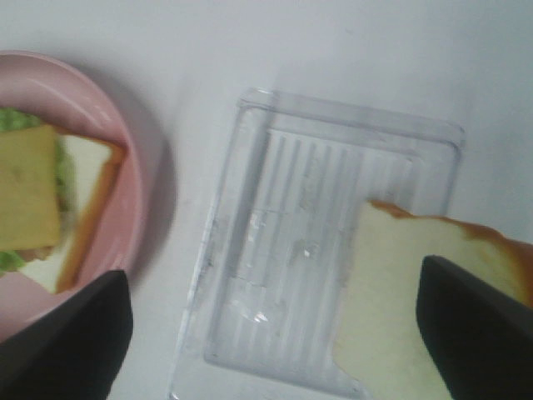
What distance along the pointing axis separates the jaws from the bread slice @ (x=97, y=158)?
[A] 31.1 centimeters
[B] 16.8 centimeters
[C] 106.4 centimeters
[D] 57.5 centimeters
[B]
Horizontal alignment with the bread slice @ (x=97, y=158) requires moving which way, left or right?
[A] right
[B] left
[B]
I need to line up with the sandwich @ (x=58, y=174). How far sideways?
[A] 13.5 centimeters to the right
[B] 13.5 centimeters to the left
[B]
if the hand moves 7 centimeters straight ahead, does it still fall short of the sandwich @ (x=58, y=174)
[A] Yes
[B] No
[A]
